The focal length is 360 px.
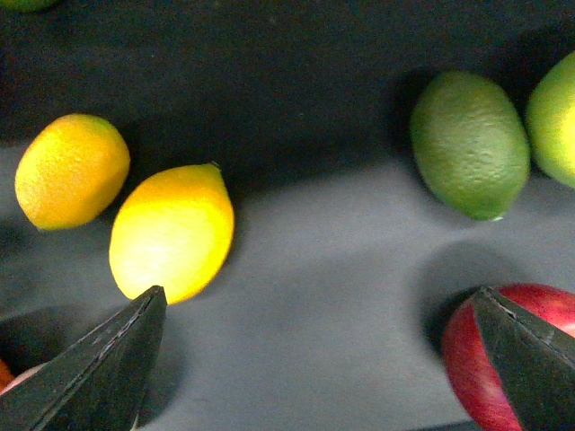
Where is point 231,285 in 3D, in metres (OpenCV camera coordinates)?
(-0.038, 0.044, 0.242)

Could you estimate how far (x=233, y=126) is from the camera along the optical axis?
0.244 m

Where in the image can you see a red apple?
(463, 360)

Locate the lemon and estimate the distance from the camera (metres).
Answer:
(172,233), 0.185 metres

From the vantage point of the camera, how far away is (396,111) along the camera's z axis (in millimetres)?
231

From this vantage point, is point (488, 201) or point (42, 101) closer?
point (488, 201)

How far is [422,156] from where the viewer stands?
0.657ft

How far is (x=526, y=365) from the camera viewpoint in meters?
0.081

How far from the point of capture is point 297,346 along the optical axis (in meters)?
0.237

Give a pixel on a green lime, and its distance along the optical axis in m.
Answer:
(469, 145), 0.182 m

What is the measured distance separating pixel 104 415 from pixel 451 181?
0.597 ft

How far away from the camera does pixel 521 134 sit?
185 millimetres

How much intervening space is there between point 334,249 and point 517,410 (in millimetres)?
155

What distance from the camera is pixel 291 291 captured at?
0.238 meters

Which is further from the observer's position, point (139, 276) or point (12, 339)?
point (12, 339)

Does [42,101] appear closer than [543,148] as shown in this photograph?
No

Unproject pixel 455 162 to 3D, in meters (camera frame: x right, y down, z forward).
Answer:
(0.087, -0.030, 0.186)

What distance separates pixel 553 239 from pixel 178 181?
229 mm

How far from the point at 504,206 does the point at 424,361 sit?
0.356 feet

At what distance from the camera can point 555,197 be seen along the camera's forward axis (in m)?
0.218

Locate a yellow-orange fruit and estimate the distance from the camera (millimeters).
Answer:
(73,171), 203 millimeters
